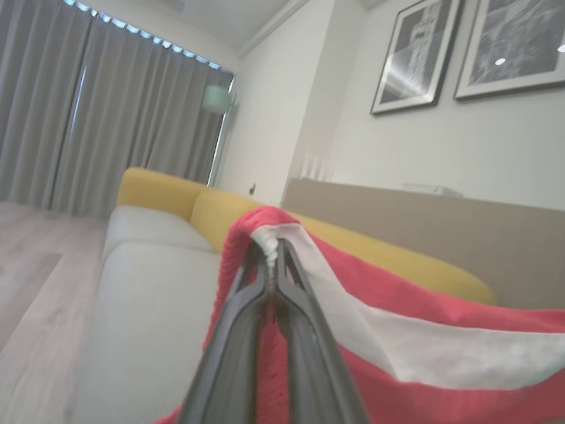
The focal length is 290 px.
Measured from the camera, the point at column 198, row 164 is 3.564 m away.
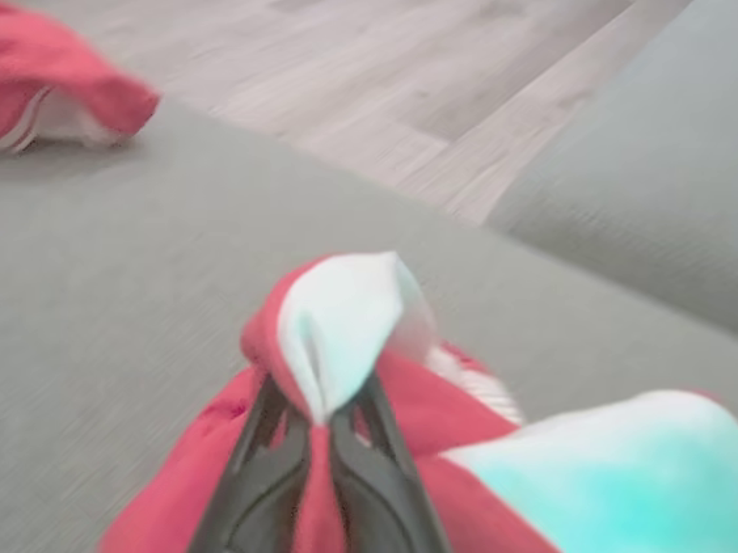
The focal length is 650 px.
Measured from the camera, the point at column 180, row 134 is 0.439 m away.
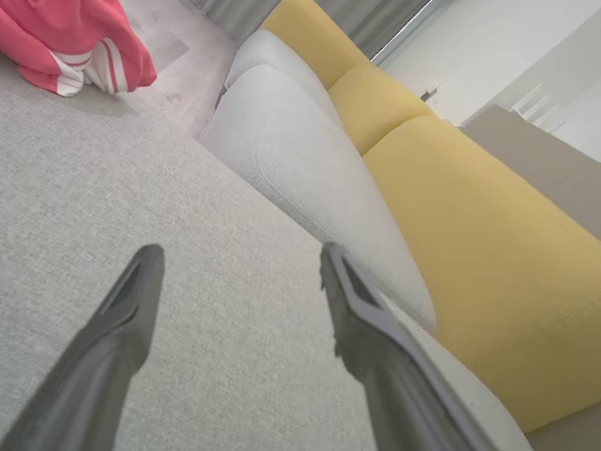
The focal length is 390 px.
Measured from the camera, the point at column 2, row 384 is 0.135 m away.
